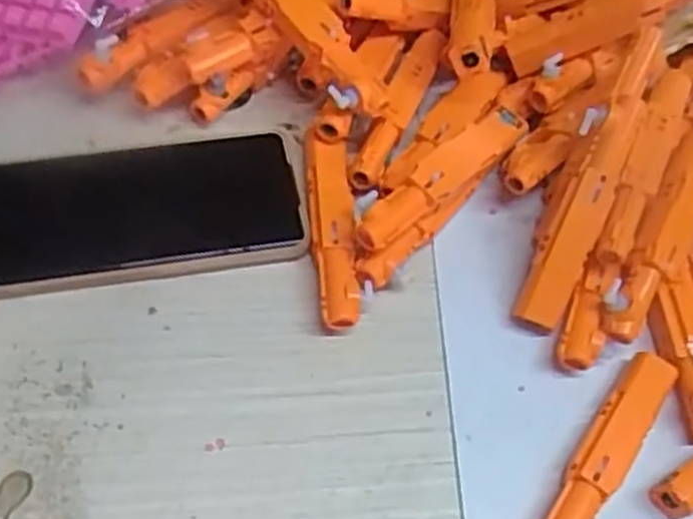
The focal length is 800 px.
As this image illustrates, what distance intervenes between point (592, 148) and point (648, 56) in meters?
0.057

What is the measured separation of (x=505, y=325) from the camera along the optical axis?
0.423m

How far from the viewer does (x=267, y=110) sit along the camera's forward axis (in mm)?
465

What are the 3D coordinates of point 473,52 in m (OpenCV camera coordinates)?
(0.066, -0.107, 0.429)

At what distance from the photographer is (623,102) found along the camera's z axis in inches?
16.19

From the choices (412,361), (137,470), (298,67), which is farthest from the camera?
(298,67)

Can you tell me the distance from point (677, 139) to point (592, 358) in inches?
5.19

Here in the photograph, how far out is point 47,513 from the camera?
1.114ft

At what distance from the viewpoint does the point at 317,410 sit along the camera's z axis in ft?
1.256

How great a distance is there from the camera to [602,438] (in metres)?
0.378

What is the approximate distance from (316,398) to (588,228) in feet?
0.531

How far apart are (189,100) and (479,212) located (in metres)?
0.174

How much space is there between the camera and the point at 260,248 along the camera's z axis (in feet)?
1.339

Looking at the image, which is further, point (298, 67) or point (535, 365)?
point (298, 67)

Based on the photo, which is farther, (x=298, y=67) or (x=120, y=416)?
(x=298, y=67)

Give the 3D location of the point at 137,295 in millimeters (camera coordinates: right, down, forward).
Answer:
(-106, 19, 396)

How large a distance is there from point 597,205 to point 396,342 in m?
0.121

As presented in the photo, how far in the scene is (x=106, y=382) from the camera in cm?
37.1

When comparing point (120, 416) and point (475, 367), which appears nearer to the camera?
point (120, 416)

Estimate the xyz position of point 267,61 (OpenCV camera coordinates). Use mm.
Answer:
(-45, -109, 450)

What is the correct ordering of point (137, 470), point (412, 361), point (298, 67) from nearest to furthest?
point (137, 470), point (412, 361), point (298, 67)

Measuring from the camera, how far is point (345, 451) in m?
0.375

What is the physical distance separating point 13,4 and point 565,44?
0.999 feet
